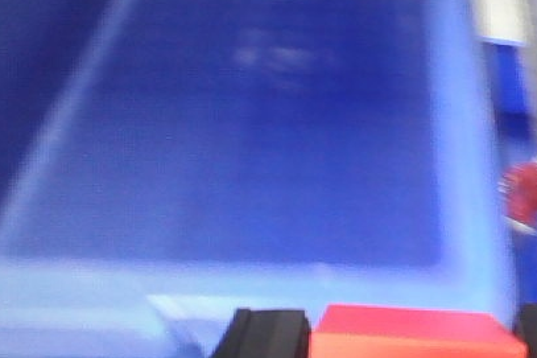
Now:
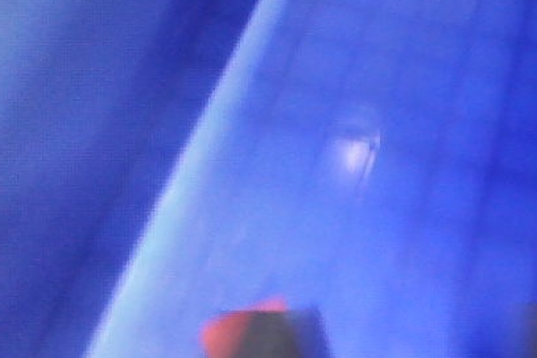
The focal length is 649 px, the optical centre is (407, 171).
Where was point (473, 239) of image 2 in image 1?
[258, 127]
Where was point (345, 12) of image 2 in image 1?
[162, 31]
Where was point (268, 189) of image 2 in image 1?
[118, 124]
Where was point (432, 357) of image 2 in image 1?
[235, 183]
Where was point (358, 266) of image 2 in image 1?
[183, 150]
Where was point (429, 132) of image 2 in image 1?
[225, 81]
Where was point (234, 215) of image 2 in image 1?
[95, 140]
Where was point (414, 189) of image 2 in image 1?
[218, 109]
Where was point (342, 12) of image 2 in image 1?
[161, 31]
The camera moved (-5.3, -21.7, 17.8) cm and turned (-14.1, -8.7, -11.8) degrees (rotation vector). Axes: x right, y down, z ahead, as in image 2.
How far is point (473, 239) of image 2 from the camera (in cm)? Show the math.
In image 1: (258, 127)
Lens distortion: small
Corrected for the turn = (258, 127) rotated by (14.1, 8.7, 11.8) degrees = (383, -57)
Disparity in y = -57 - 239 = -296 px
Pixels from centre = -57 - 171 = -228 px
Depth = (focal length * move down - pixels from centre * move ahead) / disparity = (649 * (-21.7) - (-228) * 17.8) / (-296) = (-14083.3 - (-4058.4)) / (-296) = -10024.9 / (-296) = 33.9 cm
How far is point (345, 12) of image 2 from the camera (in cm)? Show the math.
In image 1: (162, 31)
Lens distortion: small
Corrected for the turn = (162, 31) rotated by (14.1, 8.7, 11.8) degrees = (303, -180)
Disparity in y = -180 - 12 = -192 px
Pixels from centre = -180 - 171 = -351 px
Depth = (focal length * move down - pixels from centre * move ahead) / disparity = (649 * (-21.7) - (-351) * 17.8) / (-192) = (-14083.3 - (-6247.8)) / (-192) = -7835.5 / (-192) = 40.8 cm
